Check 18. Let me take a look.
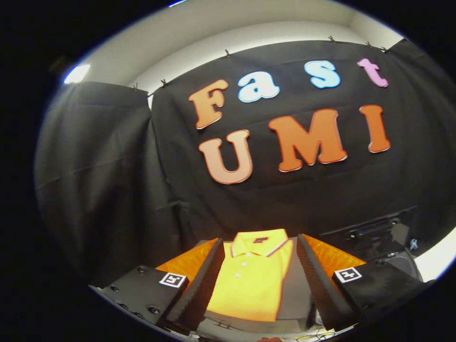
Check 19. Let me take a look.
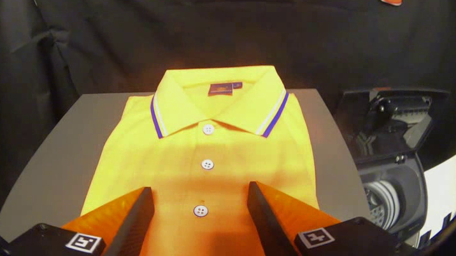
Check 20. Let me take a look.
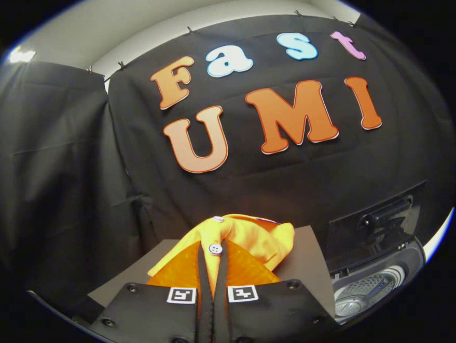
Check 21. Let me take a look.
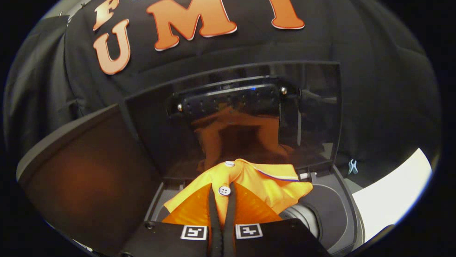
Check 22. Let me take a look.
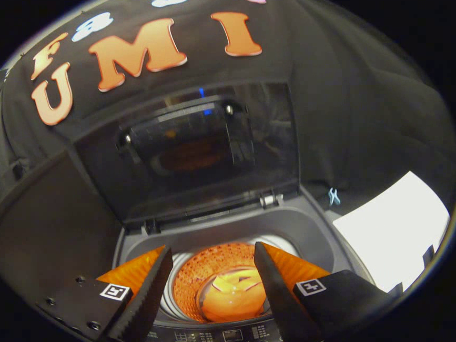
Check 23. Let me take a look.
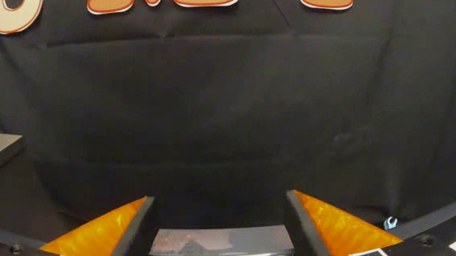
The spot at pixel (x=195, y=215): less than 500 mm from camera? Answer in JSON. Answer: {"value": false}
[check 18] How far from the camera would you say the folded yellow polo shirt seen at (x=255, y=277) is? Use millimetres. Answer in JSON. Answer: {"value_mm": 281}
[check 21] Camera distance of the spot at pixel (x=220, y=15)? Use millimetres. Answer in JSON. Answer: {"value_mm": 456}
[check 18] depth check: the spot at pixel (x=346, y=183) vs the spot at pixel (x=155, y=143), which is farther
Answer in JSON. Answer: {"value": "spot at pixel (x=155, y=143)"}
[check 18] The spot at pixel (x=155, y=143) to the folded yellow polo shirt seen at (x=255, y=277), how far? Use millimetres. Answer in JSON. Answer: {"value_mm": 987}
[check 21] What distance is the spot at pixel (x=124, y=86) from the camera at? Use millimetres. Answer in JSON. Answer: {"value_mm": 629}
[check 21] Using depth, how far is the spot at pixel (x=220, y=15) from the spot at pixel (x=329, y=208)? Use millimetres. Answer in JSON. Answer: {"value_mm": 815}
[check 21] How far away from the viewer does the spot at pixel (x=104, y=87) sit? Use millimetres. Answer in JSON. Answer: {"value_mm": 630}
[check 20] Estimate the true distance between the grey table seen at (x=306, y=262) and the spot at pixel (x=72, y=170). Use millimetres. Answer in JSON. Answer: {"value_mm": 890}
